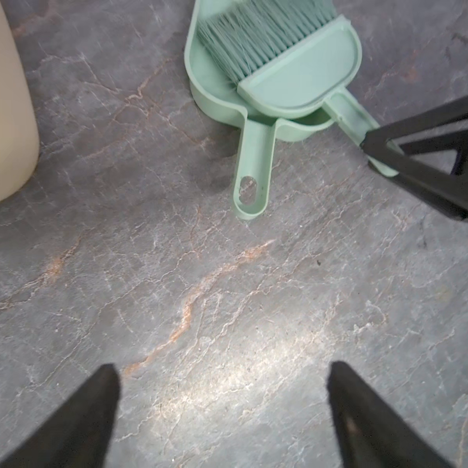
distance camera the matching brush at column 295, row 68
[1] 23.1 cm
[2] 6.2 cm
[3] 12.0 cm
[1]
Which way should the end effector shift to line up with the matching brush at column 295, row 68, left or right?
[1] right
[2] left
[1]
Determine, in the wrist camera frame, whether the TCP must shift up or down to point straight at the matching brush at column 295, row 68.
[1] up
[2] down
[1]
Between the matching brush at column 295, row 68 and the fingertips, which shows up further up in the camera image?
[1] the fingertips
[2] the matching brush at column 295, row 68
[2]
